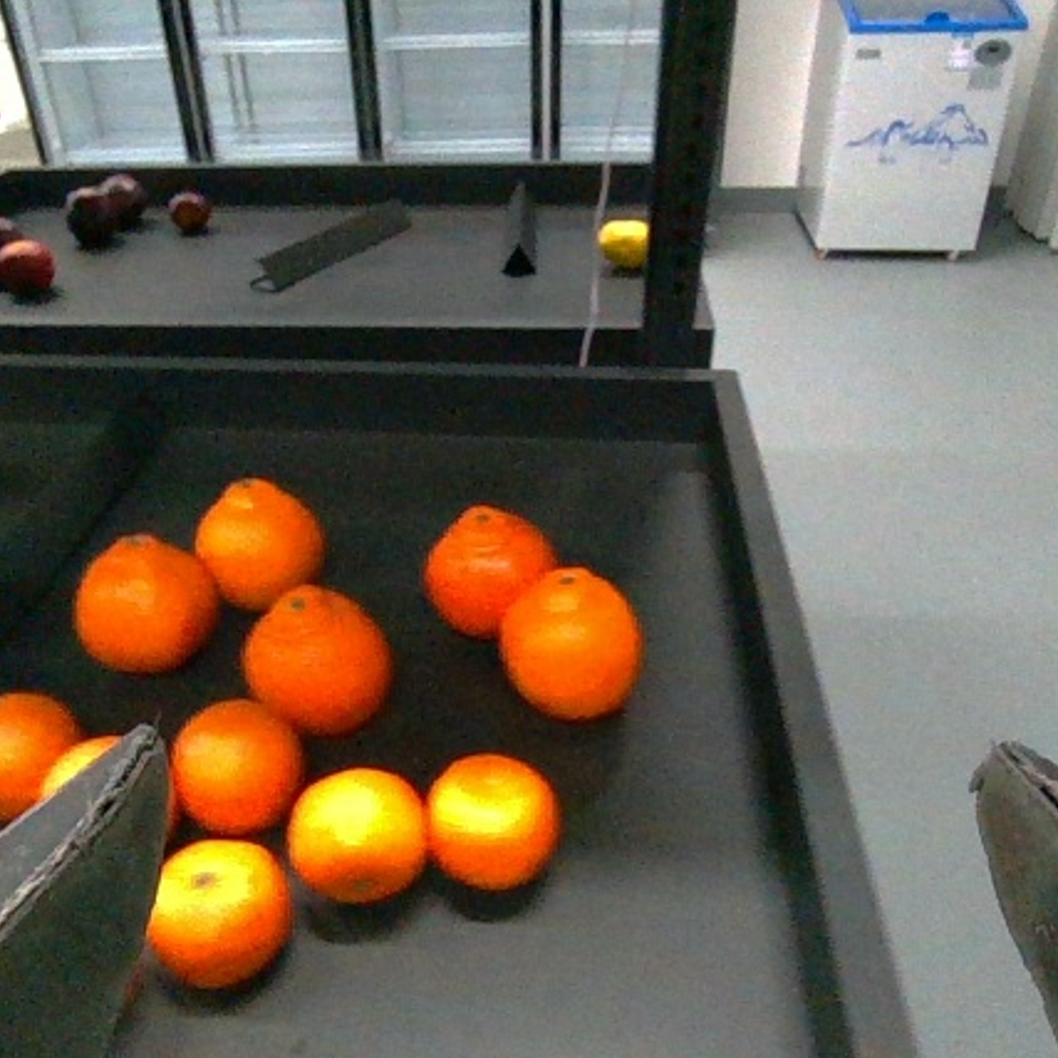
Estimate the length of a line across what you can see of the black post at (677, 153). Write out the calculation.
Real size ≈ 6.2 cm
Edge pixels: (654, 151), (718, 157)
Size in the image = √((718 - 654)² + (157 - 151)²) = 64 px
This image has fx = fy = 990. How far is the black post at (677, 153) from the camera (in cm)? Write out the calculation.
Distance = focal length · real size / size in the image = 990 · 6.2 / 64 = 95.9 cm
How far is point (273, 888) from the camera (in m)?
0.520
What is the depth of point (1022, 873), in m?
0.092
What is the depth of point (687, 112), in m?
0.926
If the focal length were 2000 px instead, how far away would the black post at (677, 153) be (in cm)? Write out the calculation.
Distance = focal length · real size / size in the image = 2000 · 6.2 / 64 = 193.8 cm
